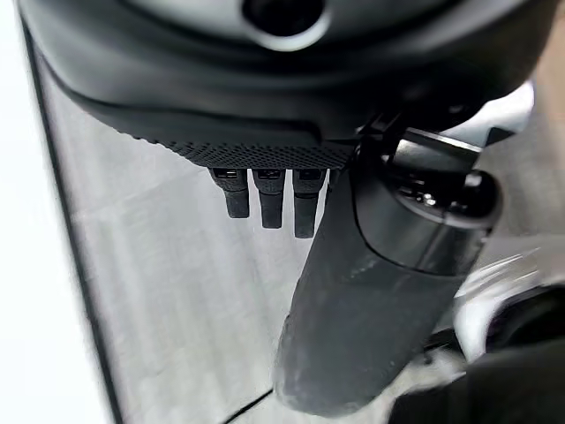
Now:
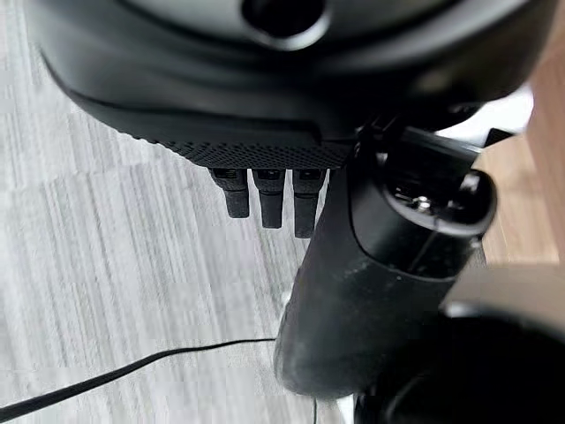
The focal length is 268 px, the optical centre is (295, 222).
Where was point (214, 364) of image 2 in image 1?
hidden
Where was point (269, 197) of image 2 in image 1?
on the gripper
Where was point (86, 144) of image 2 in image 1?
hidden
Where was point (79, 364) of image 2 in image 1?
[197, 339]
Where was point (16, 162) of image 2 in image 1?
[127, 175]
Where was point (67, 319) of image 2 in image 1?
[184, 301]
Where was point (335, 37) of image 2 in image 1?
on the gripper
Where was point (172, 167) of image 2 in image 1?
hidden
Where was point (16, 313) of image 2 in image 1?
[142, 300]
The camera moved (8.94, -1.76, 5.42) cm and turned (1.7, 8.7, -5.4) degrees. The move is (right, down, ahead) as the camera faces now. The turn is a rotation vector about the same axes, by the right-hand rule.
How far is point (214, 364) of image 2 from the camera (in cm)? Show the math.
In image 1: hidden, so can't triangulate
Estimated depth ≈ 58.8 cm
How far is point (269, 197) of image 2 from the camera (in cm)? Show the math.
In image 1: it moves with the camera, so can't triangulate
Estimated depth ≈ 15.4 cm
